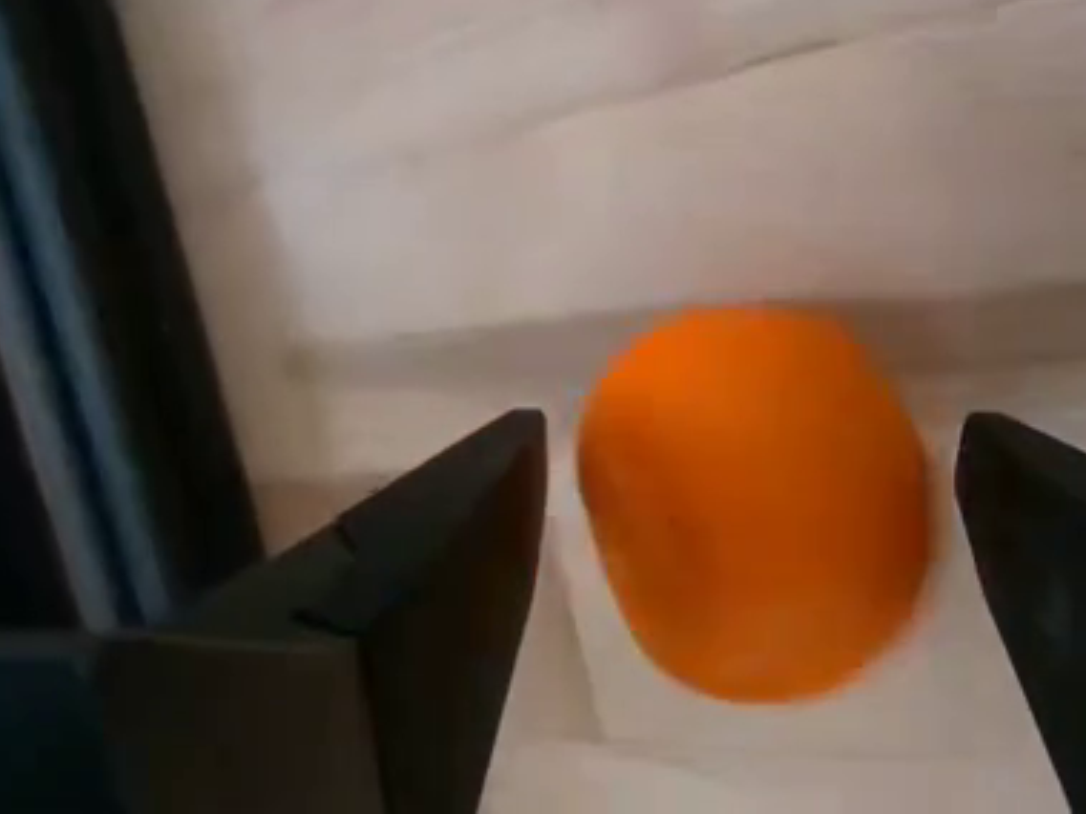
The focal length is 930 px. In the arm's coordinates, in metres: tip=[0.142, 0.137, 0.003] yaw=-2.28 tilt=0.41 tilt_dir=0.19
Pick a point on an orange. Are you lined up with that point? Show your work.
Orange: at (757, 494)
Going straight down, the gripper lands at: (747, 468)
Offset right in the picture ≈ 0.004 m
Offset up in the picture ≈ 0.001 m
Picture right, in the arm's axes = (cos(yaw), sin(yaw)) = (cos(-2.28), sin(-2.28)) = (-0.651, -0.759)
Picture up, in the arm's axes = (-sin(yaw), cos(yaw)) = (0.759, -0.651)
Move = offset right · picture right + offset up · picture up = 0.004 · (-0.651, -0.759) + 0.001 · (0.759, -0.651) = (-0.002, -0.004) m
Goal = tip + move = (0.142, 0.137) + (-0.002, -0.004) = (0.140, 0.133) m
Distance to move = √((-0.002)² + (-0.004)²) = 0.004 m
Lined up (within 0.02 m)? 0.004 < 0.02, so yes
